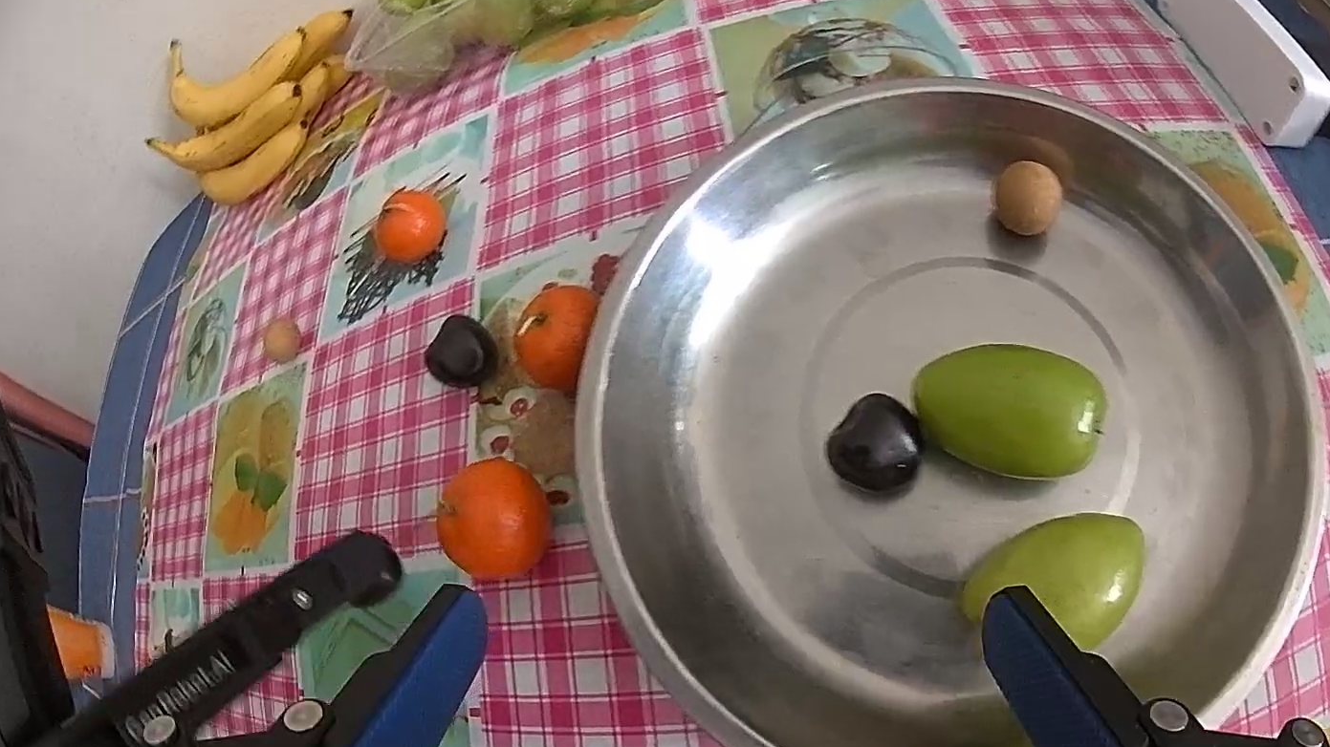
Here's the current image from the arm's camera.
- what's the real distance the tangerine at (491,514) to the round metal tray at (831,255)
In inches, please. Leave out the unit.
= 5.6
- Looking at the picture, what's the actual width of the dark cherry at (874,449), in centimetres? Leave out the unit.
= 2.6
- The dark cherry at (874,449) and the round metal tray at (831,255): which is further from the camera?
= round metal tray
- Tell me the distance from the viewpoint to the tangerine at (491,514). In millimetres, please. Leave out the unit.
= 168
